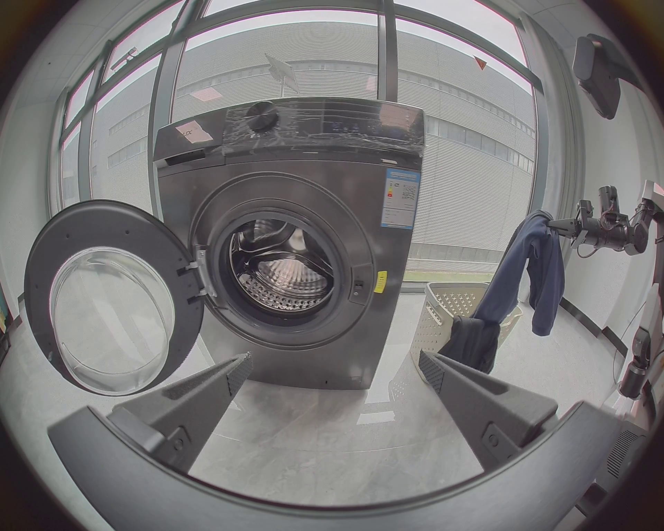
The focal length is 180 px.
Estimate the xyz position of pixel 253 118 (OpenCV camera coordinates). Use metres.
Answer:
(-0.137, -0.256, 0.242)

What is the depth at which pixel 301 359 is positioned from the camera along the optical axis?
497mm

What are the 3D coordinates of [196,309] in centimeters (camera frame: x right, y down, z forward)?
(-33.5, 11.0, 37.0)

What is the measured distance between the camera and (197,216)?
333 mm

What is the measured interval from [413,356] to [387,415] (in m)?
0.293

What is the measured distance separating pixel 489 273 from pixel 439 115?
136.0 cm

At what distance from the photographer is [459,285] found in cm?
66.3

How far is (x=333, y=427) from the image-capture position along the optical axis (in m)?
0.452

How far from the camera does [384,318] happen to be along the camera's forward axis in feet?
1.393

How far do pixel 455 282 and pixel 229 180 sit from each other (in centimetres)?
84.1

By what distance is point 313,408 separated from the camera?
0.514 meters

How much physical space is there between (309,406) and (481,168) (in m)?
1.639

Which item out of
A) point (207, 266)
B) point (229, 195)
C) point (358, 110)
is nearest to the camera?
point (358, 110)

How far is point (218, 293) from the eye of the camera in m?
0.421

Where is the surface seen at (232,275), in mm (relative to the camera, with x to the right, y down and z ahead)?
(-280, 28, 462)

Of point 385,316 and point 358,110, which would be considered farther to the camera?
point 385,316

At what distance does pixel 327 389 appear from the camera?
571mm

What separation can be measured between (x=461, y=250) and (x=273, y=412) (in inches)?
60.25

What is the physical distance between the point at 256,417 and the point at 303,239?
2.114ft

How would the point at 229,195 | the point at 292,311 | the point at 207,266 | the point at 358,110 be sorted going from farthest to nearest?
the point at 292,311, the point at 207,266, the point at 229,195, the point at 358,110

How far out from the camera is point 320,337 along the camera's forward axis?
0.463m

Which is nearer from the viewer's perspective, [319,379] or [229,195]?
[229,195]
